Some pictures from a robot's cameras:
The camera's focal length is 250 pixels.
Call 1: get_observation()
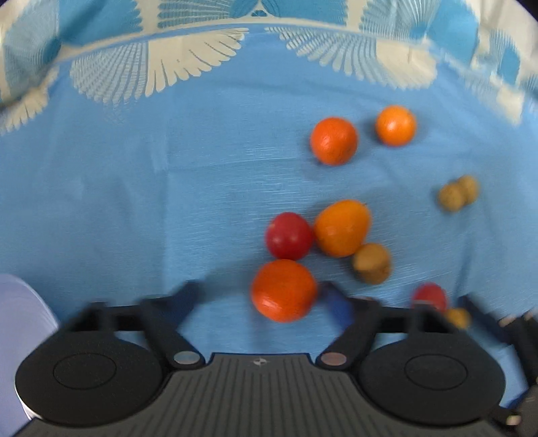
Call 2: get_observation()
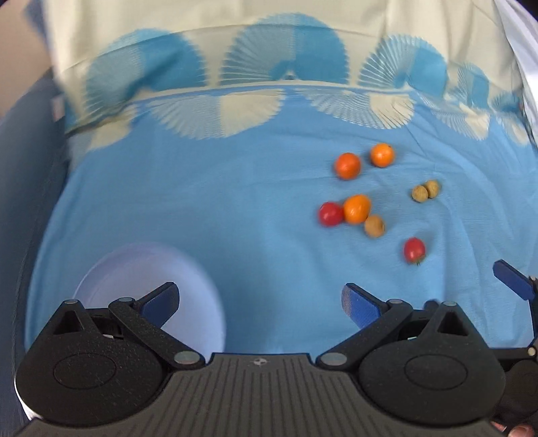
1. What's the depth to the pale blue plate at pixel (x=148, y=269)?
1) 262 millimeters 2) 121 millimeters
1)
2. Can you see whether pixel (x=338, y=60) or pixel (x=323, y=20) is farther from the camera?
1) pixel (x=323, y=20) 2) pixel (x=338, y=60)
2)
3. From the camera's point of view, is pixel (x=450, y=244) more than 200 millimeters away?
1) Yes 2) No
1)
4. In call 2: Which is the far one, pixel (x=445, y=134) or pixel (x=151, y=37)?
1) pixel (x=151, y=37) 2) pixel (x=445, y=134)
2)
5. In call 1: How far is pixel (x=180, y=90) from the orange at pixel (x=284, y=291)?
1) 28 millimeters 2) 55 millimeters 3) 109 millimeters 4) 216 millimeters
4)
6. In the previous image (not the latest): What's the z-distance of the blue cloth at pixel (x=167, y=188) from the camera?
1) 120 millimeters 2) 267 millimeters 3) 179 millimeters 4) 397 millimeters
3)
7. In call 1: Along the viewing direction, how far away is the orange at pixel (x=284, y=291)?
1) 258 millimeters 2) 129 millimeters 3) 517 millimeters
2)
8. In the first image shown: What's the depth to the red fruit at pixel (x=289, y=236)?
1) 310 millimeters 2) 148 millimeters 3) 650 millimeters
2)
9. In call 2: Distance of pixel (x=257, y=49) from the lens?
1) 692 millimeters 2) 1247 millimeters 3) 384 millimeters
3)
